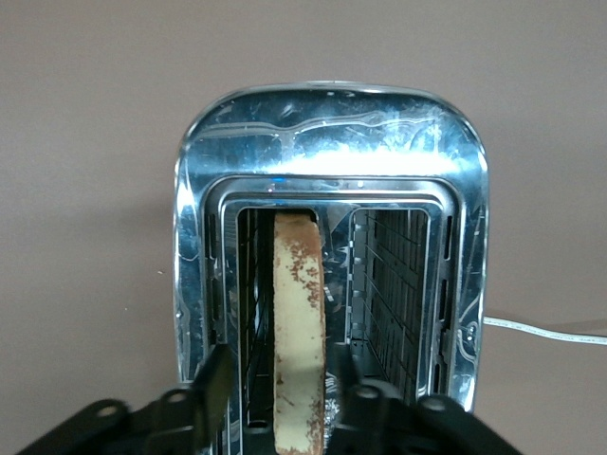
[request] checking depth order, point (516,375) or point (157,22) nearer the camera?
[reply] Point (157,22)
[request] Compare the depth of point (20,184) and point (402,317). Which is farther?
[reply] Point (20,184)
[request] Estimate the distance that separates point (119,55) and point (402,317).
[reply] 31.8 cm
